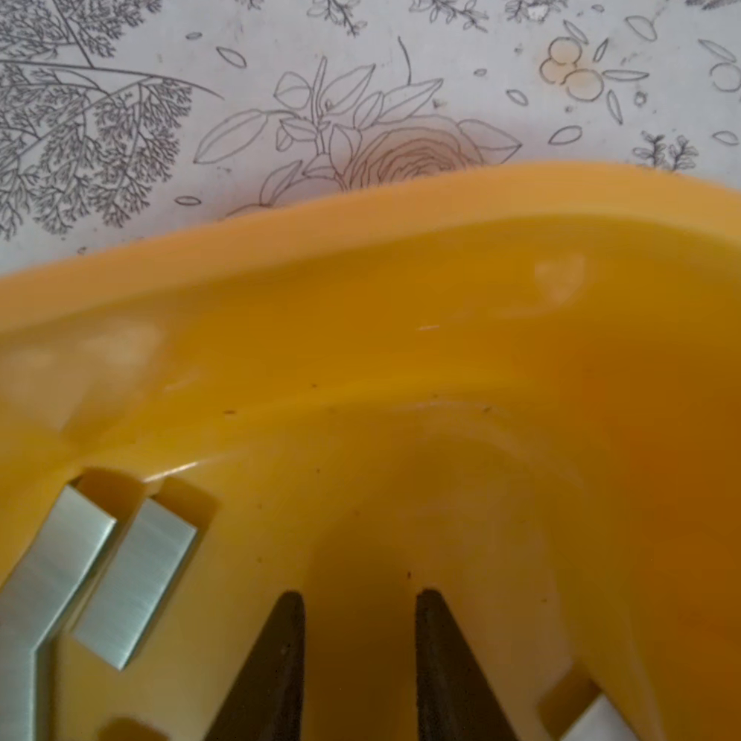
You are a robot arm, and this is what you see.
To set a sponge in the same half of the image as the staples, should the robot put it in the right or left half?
left

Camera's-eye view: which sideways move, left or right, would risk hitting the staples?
left

